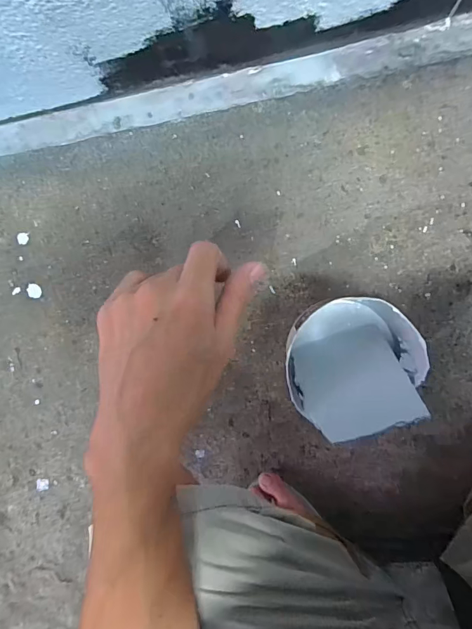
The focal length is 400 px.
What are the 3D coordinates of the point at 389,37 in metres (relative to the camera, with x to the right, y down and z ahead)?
(0.241, -0.434, 0.622)

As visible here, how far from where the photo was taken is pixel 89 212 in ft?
2.211

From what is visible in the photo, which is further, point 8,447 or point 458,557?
point 8,447

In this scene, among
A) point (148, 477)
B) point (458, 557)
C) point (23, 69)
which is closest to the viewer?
point (148, 477)

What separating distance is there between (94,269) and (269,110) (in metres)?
0.385

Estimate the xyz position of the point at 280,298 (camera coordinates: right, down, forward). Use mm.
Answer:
(71, -25, 635)

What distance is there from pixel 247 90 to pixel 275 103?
66 millimetres

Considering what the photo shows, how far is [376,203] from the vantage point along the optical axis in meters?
0.608

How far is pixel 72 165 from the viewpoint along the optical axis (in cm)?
67.7

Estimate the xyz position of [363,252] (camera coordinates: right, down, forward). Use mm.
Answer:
(197, -97, 615)

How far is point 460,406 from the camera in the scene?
60.0 cm

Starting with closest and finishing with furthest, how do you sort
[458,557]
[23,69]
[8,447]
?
[458,557] < [23,69] < [8,447]

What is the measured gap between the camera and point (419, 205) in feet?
1.969

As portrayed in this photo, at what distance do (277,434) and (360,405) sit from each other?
21.5cm

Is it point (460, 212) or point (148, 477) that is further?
point (460, 212)

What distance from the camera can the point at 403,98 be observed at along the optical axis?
599 mm

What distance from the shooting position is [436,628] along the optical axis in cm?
38.2

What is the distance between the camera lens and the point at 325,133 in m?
0.620

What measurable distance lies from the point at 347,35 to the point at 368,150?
7.10 inches

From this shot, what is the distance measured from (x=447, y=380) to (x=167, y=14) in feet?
2.102

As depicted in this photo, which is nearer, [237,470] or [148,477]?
[148,477]

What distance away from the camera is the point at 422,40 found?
0.620m

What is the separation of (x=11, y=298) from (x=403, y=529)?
0.757 metres
